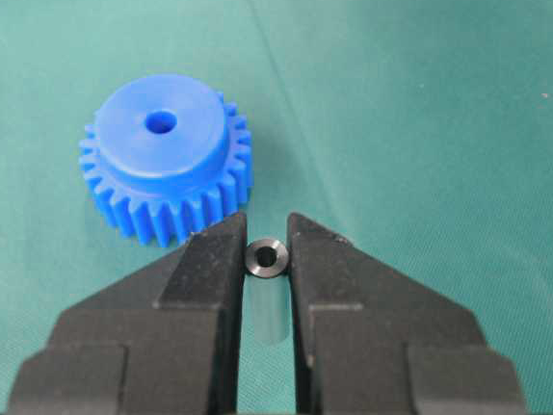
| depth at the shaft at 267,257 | 6.0 inches |
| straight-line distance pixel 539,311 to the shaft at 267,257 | 6.8 inches |
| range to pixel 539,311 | 10.9 inches |
